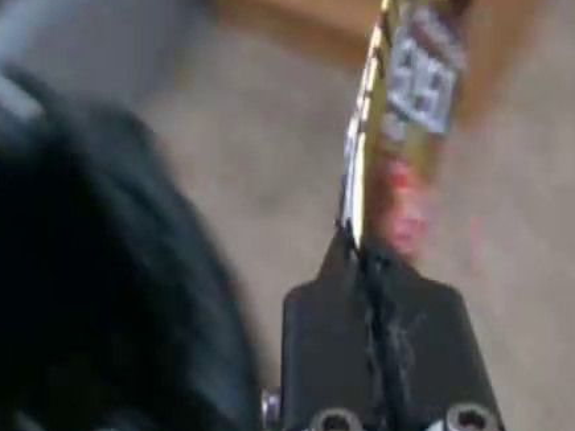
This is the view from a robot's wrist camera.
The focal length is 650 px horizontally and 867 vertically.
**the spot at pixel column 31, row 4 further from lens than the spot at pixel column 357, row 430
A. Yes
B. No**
A

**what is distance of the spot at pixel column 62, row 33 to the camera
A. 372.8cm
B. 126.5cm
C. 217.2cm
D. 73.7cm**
D

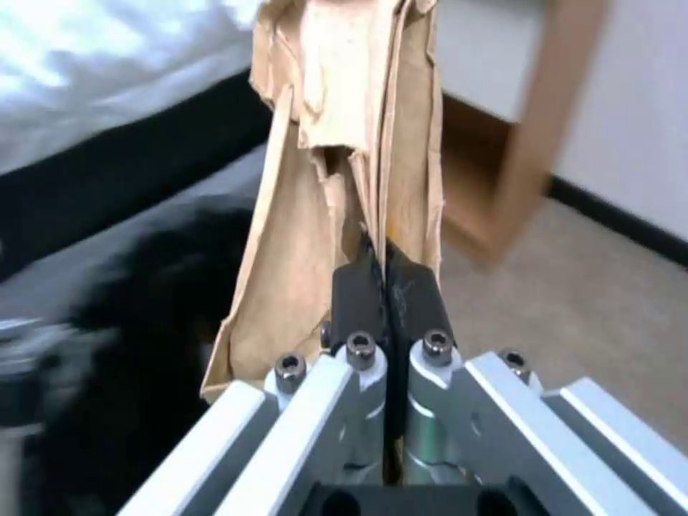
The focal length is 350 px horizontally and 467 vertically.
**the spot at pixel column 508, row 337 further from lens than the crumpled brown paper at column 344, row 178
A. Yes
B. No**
A

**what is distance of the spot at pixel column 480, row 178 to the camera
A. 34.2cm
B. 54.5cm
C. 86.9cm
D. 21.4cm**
C

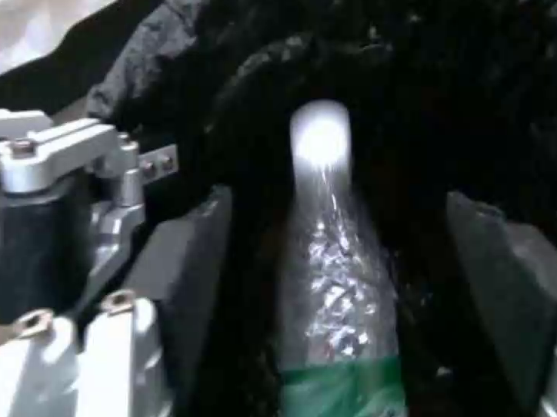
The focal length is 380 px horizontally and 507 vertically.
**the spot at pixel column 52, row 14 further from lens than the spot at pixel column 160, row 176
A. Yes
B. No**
A

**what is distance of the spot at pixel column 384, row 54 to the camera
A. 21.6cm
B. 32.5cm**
A

